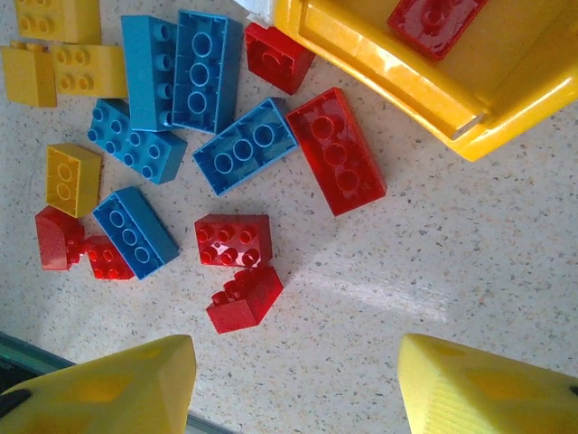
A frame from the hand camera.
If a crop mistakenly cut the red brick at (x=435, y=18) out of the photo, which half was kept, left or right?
left
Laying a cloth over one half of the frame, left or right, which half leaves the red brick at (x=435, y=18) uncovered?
left
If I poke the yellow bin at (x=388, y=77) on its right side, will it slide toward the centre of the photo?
yes
